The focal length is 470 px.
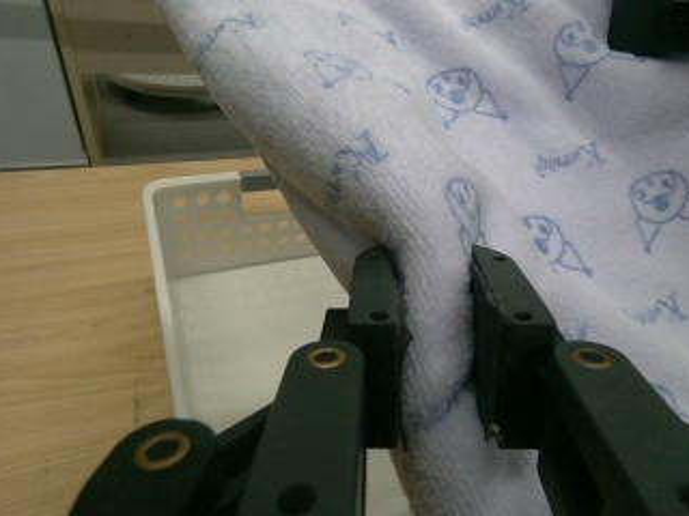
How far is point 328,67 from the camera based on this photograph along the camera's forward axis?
0.338ft

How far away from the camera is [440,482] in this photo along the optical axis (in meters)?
0.085

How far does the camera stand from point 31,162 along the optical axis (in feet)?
4.206

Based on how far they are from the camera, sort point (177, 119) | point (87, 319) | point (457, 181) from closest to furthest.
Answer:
point (457, 181) → point (87, 319) → point (177, 119)

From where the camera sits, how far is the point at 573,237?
0.141 m

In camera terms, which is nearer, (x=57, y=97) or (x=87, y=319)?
(x=87, y=319)

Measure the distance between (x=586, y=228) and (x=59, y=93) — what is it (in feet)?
4.553

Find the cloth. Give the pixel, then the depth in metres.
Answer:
(526,162), 0.151 metres

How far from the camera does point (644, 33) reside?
0.489 ft

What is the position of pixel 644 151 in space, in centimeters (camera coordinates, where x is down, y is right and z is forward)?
(-3.8, 10.7, 15.8)

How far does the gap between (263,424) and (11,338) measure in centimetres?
31.6

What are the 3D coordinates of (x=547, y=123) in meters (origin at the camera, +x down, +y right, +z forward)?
(-0.047, 0.071, 0.156)

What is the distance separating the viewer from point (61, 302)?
1.126ft

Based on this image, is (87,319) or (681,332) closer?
(681,332)

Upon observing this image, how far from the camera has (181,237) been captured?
34.9cm

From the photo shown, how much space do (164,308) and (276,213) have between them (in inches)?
5.73

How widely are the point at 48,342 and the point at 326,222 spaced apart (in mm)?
286

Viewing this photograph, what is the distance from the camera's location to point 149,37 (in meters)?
1.241
